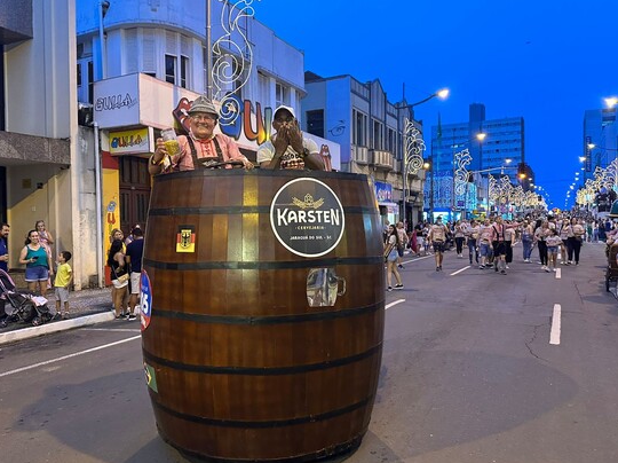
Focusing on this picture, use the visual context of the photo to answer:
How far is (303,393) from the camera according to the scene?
298 cm

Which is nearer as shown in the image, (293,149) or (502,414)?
(293,149)

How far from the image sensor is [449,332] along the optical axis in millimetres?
7686

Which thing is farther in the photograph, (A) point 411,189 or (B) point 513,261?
(A) point 411,189

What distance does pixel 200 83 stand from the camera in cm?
1709

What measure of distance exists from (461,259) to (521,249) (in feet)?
32.3

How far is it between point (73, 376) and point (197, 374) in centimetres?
351

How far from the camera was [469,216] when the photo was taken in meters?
69.1

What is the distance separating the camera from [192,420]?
10.1 ft

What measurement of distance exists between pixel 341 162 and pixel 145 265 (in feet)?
89.5

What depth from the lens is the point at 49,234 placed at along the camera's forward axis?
12.2 metres

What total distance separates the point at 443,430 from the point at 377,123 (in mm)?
32338

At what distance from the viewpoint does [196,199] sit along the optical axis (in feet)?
9.72

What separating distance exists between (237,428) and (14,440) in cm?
218

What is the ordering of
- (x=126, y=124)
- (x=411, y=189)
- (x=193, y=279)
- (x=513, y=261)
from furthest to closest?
1. (x=411, y=189)
2. (x=513, y=261)
3. (x=126, y=124)
4. (x=193, y=279)

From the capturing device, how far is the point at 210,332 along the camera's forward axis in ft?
9.51

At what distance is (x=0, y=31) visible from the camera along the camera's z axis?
1264 centimetres

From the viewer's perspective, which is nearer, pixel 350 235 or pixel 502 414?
pixel 350 235

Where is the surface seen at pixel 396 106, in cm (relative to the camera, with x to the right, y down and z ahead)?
(633, -907, 3842)

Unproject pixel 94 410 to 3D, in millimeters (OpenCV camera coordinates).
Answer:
(-1874, 1563, 4622)

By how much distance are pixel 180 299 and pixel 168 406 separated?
2.31 feet

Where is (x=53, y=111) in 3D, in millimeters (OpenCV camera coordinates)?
(-6376, -2982, 13074)

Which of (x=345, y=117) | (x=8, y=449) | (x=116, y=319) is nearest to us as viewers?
(x=8, y=449)
